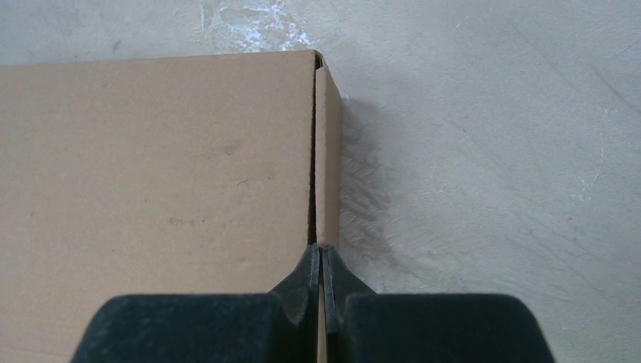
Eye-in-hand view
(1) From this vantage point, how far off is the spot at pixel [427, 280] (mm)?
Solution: 200 mm
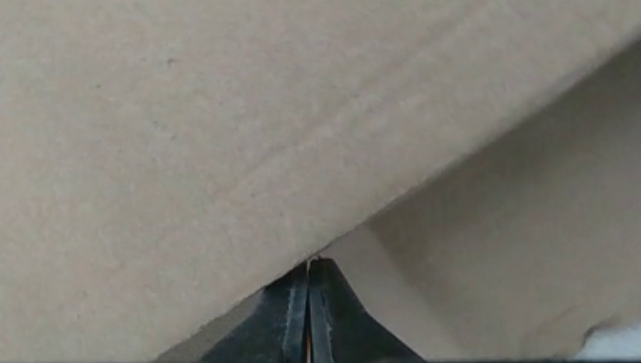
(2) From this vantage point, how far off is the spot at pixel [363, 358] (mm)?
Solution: 91 mm
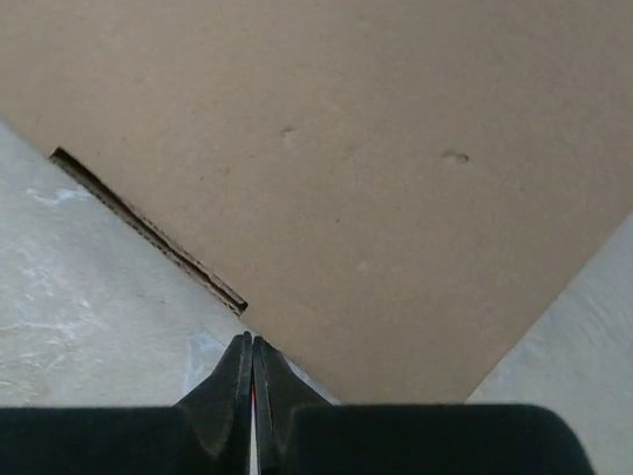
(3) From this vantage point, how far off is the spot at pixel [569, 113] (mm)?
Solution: 134 mm
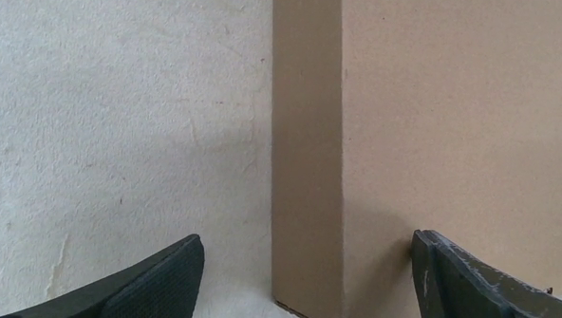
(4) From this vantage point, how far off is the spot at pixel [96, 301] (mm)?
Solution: 91 mm
